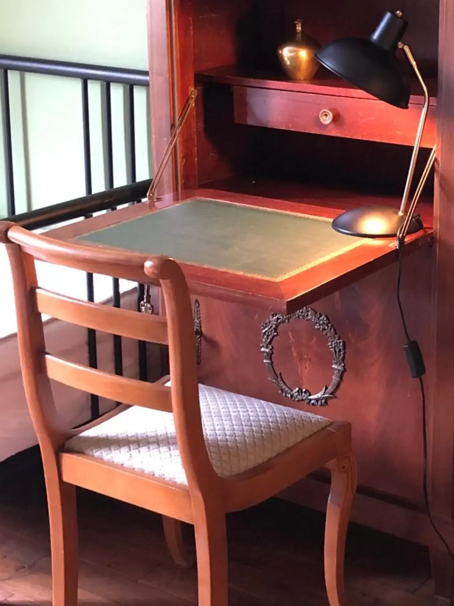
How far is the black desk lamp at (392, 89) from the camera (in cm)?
174.9
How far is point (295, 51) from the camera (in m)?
2.105
